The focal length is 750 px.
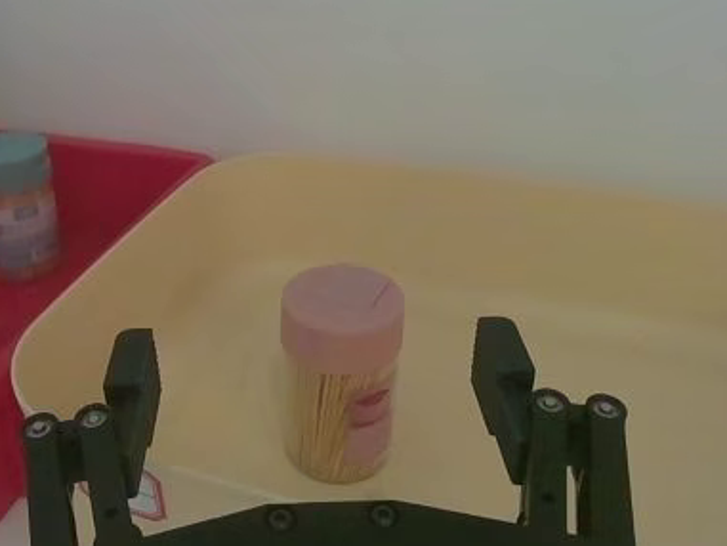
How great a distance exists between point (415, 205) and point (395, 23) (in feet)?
0.33

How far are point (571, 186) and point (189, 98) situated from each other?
23.2 cm

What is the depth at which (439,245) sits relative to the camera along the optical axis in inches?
17.25

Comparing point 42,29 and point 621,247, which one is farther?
point 42,29

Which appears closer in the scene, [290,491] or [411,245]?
[290,491]

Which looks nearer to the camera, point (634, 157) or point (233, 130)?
point (634, 157)

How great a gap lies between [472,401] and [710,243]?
0.493ft

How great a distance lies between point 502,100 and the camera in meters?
0.42

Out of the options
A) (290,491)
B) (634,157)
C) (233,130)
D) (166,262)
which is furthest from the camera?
(233,130)

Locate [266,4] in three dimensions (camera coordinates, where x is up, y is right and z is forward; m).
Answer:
(0.154, -0.056, 0.416)

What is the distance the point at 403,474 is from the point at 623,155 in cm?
21.3

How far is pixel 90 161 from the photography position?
1.537ft

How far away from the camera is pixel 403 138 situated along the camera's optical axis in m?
0.44

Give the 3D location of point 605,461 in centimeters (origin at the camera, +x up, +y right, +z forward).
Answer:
(-3.4, 4.3, 14.3)

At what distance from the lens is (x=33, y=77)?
1.543 ft

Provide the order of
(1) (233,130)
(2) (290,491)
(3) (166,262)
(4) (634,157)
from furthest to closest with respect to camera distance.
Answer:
(1) (233,130), (4) (634,157), (3) (166,262), (2) (290,491)

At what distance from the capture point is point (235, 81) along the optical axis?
443mm

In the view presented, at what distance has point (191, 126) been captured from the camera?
466 millimetres

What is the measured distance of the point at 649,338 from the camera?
0.42 m

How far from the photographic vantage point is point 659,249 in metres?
0.41

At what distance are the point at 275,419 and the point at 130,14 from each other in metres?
0.26

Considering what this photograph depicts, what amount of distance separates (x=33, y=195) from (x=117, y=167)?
6.3cm

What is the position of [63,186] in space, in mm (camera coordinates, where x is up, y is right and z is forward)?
(57, -200, 481)
